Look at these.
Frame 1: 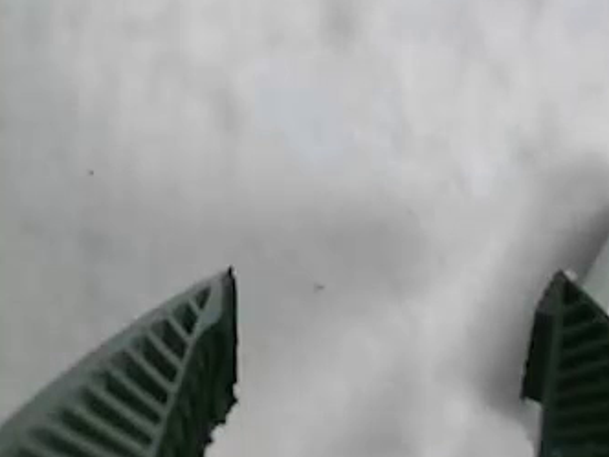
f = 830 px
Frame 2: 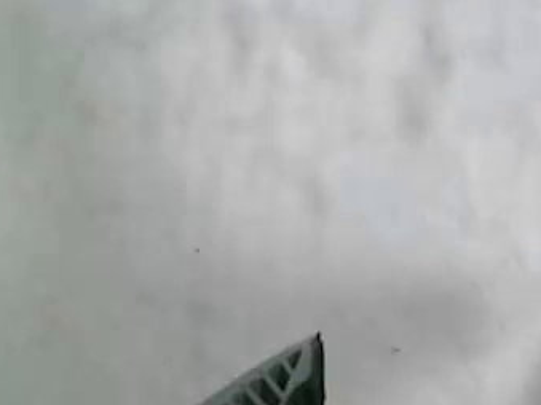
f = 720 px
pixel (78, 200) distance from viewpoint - 17.9 centimetres.
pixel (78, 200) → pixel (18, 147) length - 2.1 centimetres.
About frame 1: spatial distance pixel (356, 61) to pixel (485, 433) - 7.2 centimetres.
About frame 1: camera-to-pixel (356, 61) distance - 15.4 centimetres.
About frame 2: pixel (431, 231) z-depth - 15.2 centimetres.
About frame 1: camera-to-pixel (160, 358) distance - 11.0 centimetres.
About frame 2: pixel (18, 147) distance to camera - 18.5 centimetres.
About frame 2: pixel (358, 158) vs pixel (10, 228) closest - Pixel (358, 158).
